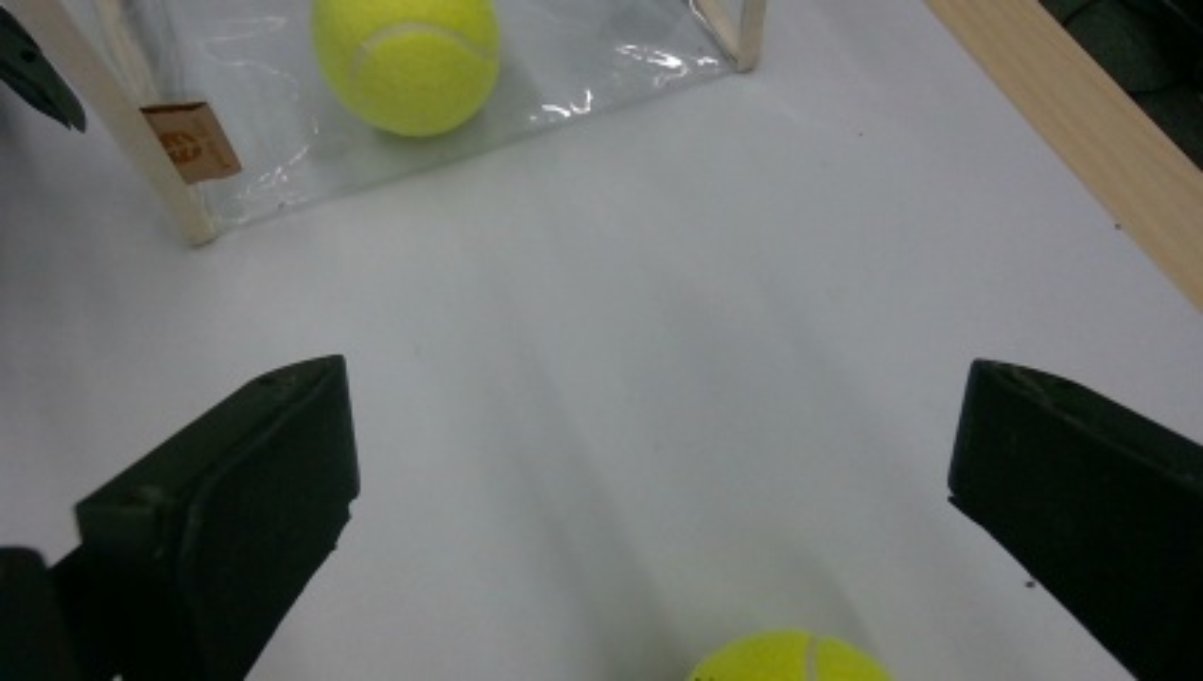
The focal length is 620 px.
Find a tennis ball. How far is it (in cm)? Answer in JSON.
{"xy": [407, 49], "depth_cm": 20.1}
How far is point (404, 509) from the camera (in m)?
0.198
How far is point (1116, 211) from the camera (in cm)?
30.3
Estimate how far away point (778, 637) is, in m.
0.159
